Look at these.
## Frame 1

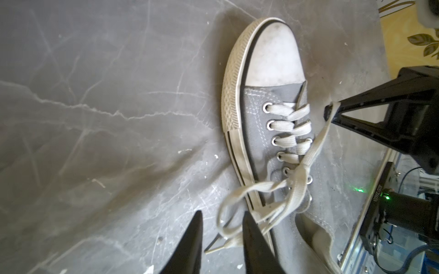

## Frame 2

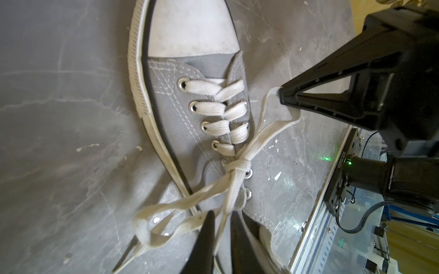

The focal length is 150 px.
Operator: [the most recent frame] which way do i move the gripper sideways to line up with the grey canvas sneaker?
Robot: left
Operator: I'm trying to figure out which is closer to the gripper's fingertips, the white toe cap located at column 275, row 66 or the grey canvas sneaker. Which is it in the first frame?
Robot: grey canvas sneaker
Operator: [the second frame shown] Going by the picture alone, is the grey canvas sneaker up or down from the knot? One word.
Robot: up
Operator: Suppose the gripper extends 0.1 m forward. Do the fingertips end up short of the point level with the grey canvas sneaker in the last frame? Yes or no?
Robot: No.
